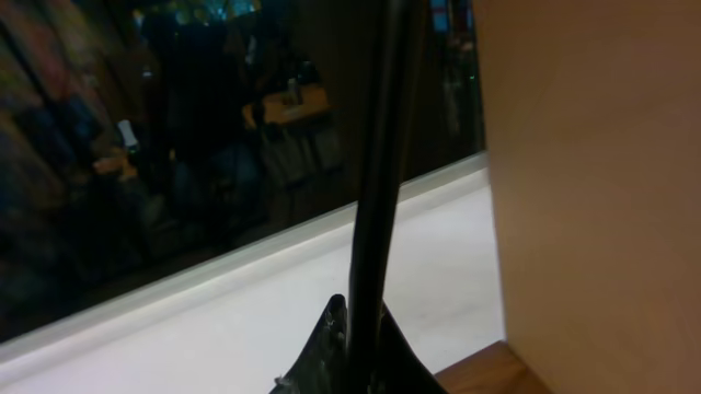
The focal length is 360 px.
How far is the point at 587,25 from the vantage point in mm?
281

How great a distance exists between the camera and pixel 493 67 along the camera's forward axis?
41.0 centimetres

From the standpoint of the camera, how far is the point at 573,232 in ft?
1.303

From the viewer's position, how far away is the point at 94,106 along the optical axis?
142.6 cm

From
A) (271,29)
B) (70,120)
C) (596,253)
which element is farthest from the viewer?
(70,120)

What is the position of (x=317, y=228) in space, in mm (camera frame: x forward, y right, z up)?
(487, -41, -45)

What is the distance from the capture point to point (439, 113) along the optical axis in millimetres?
480

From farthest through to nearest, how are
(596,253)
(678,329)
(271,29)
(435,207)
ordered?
1. (271,29)
2. (435,207)
3. (596,253)
4. (678,329)

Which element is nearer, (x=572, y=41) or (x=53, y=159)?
(x=572, y=41)

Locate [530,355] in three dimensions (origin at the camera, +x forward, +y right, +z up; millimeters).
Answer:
(631, 328, -286)

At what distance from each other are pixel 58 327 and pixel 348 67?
47.3 cm

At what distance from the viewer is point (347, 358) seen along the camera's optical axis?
69mm

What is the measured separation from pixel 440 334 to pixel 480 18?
0.506 m

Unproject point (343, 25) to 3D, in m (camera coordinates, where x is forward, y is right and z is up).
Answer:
(0.414, -0.005, 0.198)

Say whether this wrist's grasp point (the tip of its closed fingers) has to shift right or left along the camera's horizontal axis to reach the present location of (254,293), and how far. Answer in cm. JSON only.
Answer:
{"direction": "left", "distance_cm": 12.2}

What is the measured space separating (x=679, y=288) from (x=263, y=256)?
0.427 m

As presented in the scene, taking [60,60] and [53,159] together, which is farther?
[53,159]

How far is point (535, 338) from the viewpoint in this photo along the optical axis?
59.3 centimetres

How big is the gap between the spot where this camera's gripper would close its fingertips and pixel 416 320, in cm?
54.3

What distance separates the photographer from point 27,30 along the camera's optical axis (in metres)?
1.283

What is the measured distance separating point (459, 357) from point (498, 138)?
44.4cm

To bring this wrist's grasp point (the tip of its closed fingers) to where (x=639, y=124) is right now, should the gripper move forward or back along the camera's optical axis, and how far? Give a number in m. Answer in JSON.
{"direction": "forward", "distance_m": 0.183}

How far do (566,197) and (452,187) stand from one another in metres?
0.156

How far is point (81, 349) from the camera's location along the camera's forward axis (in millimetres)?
415

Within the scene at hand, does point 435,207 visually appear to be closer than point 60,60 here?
Yes

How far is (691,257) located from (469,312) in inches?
15.45

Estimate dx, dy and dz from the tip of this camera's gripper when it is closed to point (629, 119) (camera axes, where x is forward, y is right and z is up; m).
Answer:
(0.188, 0.226, 0.096)
